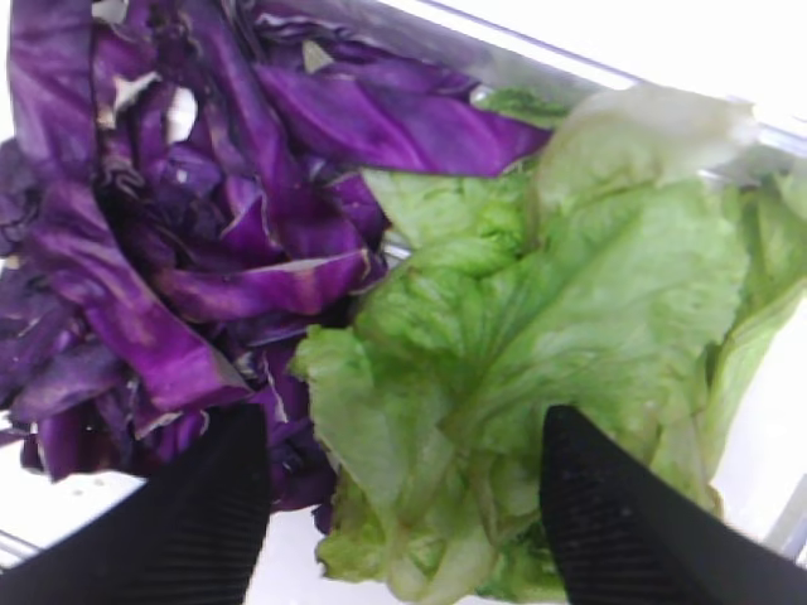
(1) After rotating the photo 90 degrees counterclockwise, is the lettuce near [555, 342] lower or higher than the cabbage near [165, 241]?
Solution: Higher
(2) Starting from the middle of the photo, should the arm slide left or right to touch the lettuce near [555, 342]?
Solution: Right
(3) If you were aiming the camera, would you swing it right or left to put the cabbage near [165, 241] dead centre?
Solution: Left
